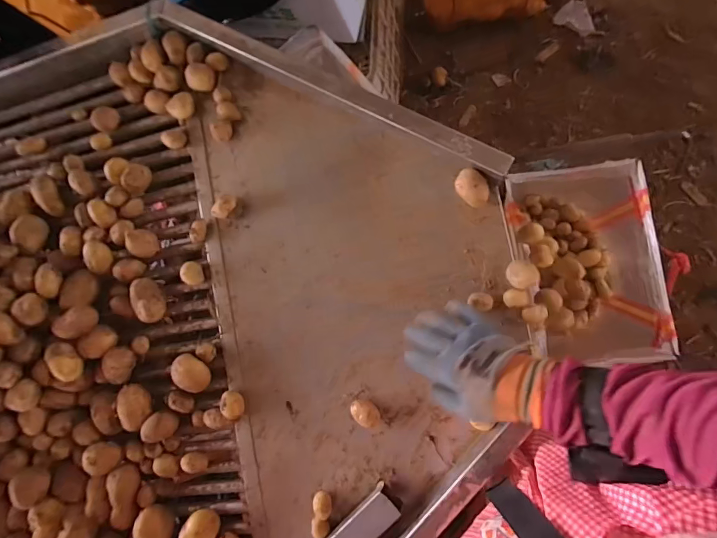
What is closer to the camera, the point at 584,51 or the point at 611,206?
the point at 611,206

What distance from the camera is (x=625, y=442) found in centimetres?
33.7

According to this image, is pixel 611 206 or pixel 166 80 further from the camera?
pixel 611 206

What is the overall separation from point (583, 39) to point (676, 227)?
57.0 centimetres

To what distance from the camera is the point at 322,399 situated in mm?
581

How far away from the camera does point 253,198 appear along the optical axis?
60.4 cm

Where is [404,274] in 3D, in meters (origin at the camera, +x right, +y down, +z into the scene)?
(0.065, 0.008, 0.560)

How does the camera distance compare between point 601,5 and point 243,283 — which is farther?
point 601,5

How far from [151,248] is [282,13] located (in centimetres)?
55.5

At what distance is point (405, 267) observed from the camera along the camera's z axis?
560 mm

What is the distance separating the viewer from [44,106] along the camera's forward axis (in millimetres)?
651

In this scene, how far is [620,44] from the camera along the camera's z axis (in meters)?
1.071

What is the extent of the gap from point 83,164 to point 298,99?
0.371m

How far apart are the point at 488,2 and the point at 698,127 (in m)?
0.636

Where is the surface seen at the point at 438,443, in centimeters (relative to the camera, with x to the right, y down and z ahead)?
(10.7, 23.5, 53.5)

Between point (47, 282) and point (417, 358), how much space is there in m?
0.577

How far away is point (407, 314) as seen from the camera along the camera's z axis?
0.552m

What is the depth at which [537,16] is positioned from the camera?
1.119 m

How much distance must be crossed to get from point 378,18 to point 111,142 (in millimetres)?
717

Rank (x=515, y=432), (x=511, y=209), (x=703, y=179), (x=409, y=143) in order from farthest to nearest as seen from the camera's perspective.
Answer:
(x=703, y=179)
(x=511, y=209)
(x=409, y=143)
(x=515, y=432)

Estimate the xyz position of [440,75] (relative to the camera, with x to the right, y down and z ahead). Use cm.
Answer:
(24.5, -58.1, 119.5)

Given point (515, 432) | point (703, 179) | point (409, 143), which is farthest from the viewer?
point (703, 179)

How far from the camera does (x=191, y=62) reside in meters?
0.589
